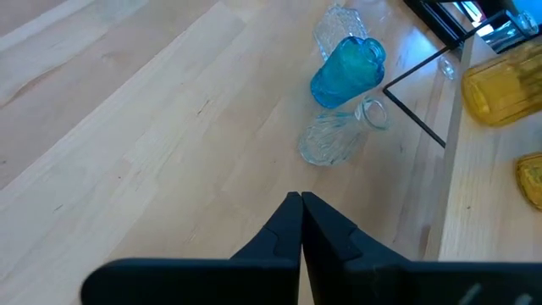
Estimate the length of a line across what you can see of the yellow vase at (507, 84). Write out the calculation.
Actual size ≈ 6.0 cm
Edge pixels: (496, 59), (521, 117)
Size in pixels = √((521 - 496)² + (117 - 59)²) = 63 px
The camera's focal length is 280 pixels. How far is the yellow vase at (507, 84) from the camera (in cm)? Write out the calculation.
Distance = focal length × actual size / size in pixels = 280 × 6.0 / 63 = 26.7 cm
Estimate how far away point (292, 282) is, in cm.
3.6
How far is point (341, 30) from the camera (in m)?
0.432
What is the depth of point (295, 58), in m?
0.386
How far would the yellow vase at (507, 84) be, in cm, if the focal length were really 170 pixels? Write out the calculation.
Distance = focal length × actual size / size in pixels = 170 × 6.0 / 63 = 16.2 cm
